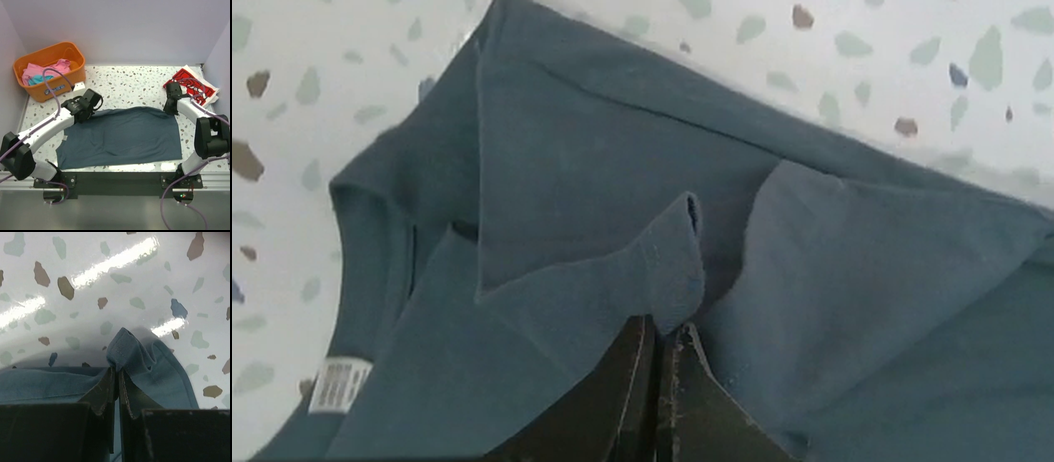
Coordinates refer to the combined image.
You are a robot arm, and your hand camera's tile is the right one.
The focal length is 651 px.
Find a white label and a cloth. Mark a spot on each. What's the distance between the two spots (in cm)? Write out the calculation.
White label: pixel (334, 386), depth ≈ 28.1 cm
Cloth: pixel (854, 274), depth ≈ 26.3 cm
Offset across the image ≈ 22.7 cm
Depth offset = 28.1 - 26.3 = 1.8 cm
Straight-line distance = sqrt(offset across the image^2 + depth offset^2) = sqrt(22.7^2 + 1.8^2) = 22.8 cm
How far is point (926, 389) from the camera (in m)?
0.280
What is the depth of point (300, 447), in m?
0.278
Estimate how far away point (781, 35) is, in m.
0.280
